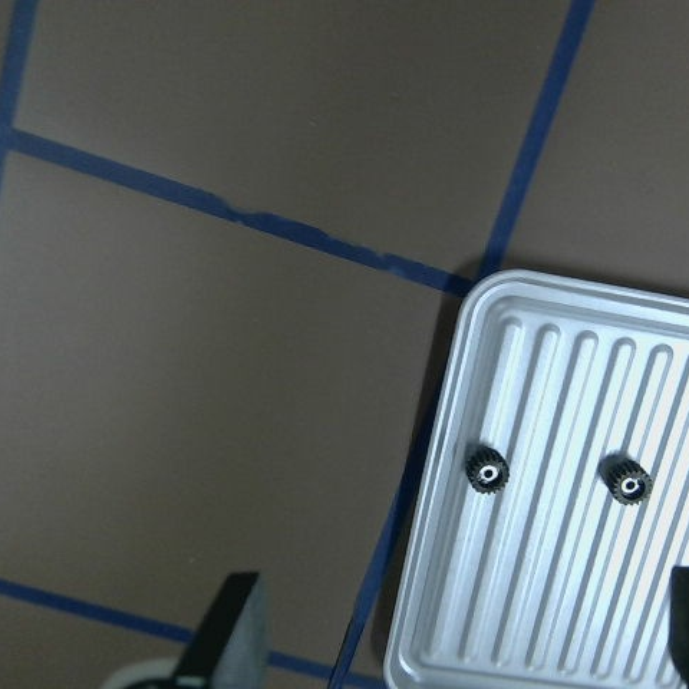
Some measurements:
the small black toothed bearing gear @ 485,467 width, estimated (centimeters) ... 2.1
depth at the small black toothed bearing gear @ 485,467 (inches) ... 13.5
